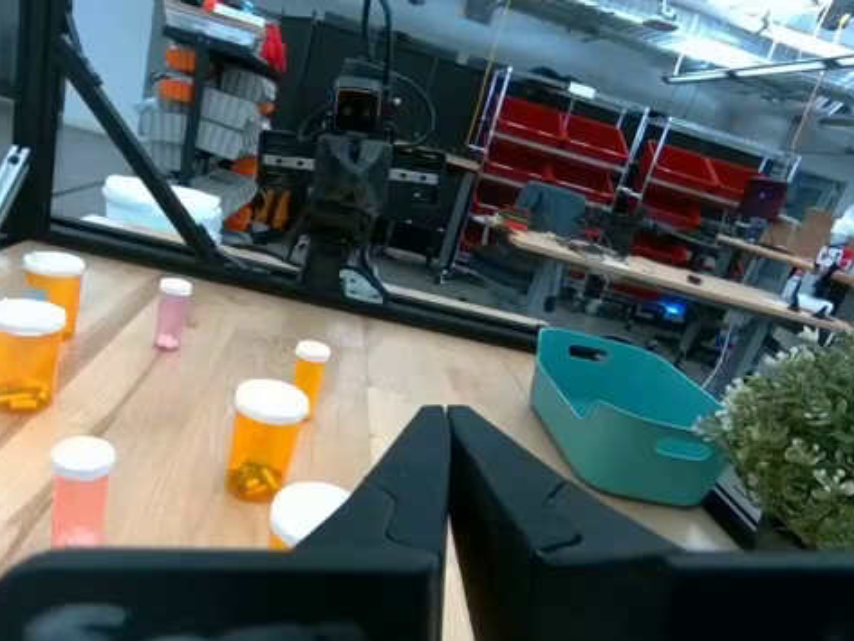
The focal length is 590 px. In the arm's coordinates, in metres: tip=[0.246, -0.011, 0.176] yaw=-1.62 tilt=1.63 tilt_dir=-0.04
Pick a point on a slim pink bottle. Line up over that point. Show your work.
Slim pink bottle: pixel (83, 457)
Going straight down, the gripper lands: below the image
Offset right in the image ≈ -0.124 m
Offset up in the image ≈ 0.141 m
Image right, in the arm's axes = (cos(yaw), sin(yaw)) = (cos(-1.62), sin(-1.62)) = (-0.049, -0.999)
Image up, in the arm's axes = (-sin(yaw), cos(yaw)) = (0.999, -0.049)
Move = offset right × image right + offset up × image up = -0.124 × (-0.049, -0.999) + 0.141 × (0.999, -0.049) = (0.147, 0.117) m
Goal = tip + move = (0.246, -0.011) + (0.147, 0.117) = (0.393, 0.106) m
Distance to move = √(0.147² + 0.117²) = 0.188 m
Lined up already (within 0.02 m)? 0.188 ≥ 0.02, so no
